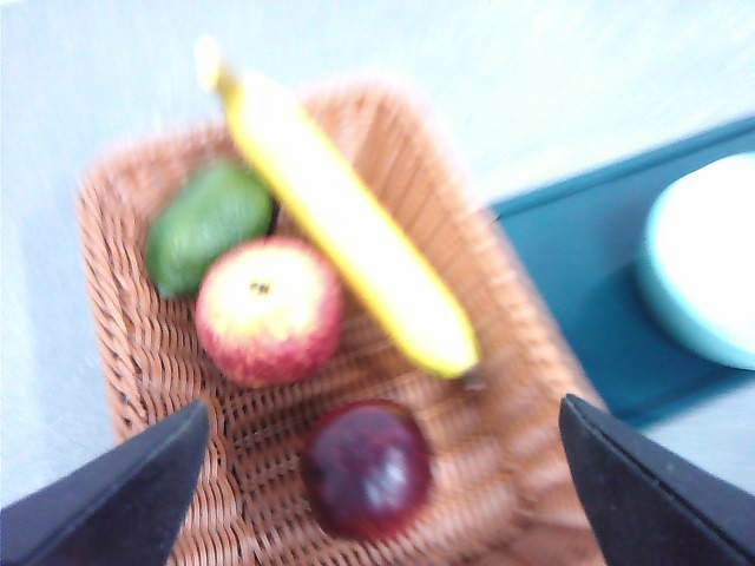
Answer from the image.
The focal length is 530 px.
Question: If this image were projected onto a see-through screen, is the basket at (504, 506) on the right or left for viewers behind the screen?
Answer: left

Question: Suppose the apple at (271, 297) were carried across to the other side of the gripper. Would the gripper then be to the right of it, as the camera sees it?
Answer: no

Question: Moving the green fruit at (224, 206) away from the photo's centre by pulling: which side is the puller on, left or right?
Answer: left

